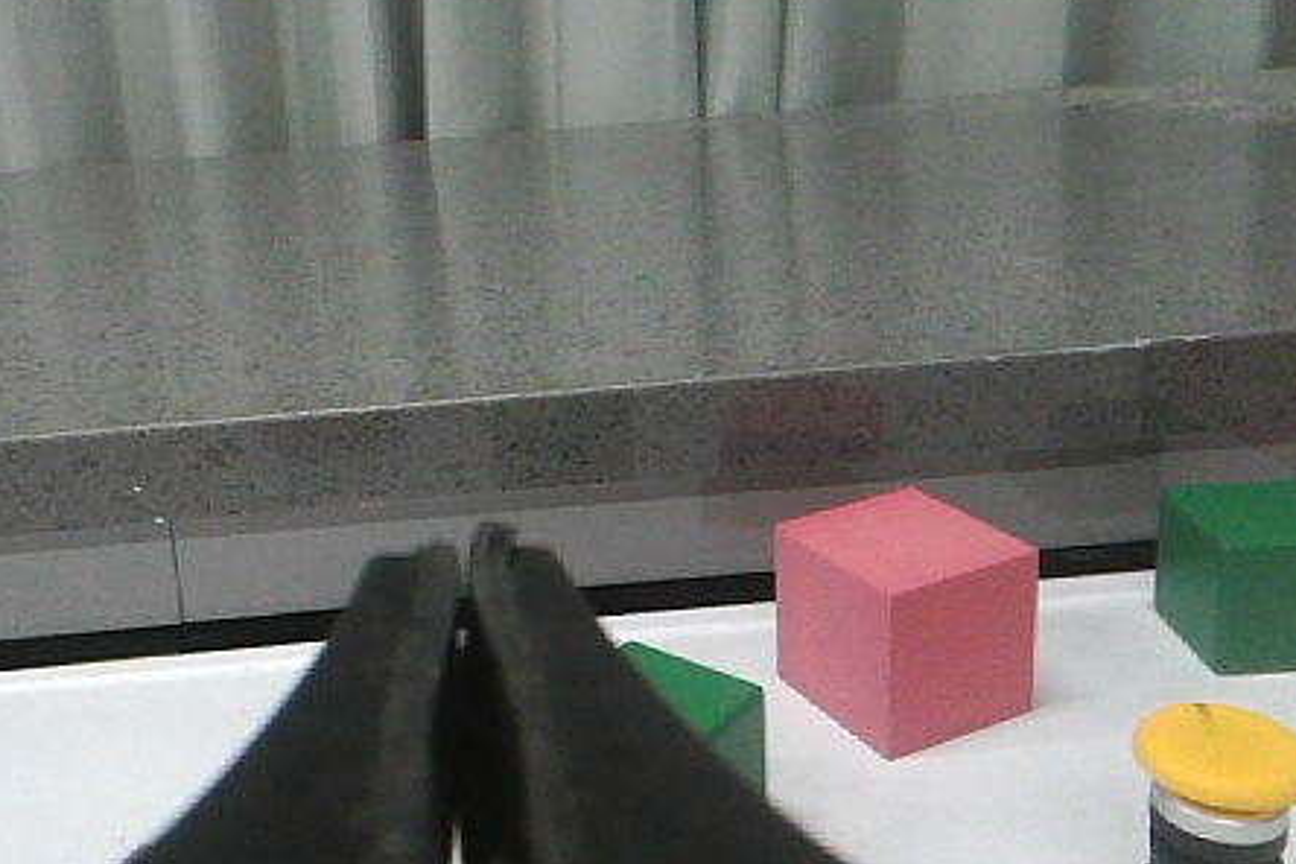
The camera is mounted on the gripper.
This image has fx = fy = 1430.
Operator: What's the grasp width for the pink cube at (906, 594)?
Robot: 8.3 centimetres.
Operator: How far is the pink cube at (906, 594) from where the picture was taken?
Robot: 45.0 centimetres.
